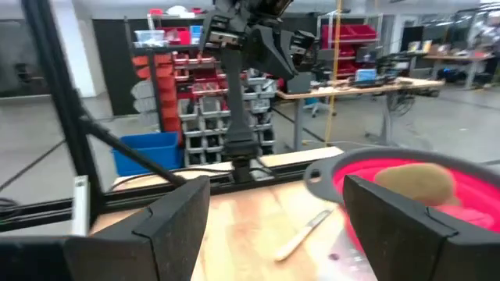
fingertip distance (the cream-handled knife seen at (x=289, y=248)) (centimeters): 40.1
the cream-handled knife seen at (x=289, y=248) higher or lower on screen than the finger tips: lower
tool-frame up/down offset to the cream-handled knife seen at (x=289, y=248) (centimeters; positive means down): 29.2
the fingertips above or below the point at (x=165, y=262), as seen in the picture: above
